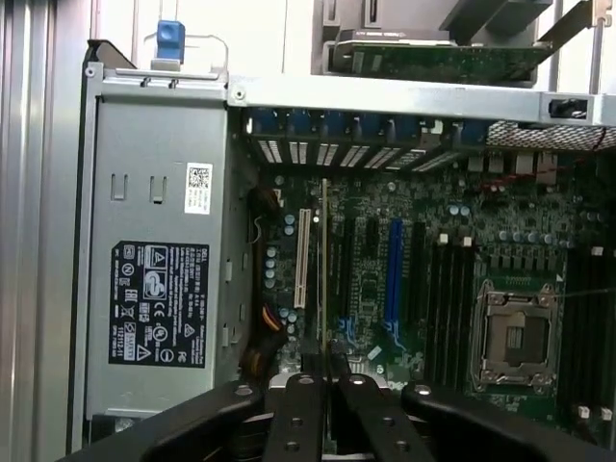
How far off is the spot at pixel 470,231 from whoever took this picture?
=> 34.2 centimetres.
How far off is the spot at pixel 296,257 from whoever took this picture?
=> 32.8 centimetres.
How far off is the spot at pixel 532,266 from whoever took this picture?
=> 34.1 centimetres.
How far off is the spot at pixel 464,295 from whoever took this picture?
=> 34.1 centimetres.
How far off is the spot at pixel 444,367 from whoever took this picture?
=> 34.3 centimetres.
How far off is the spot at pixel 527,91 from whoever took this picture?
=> 19.0 centimetres.
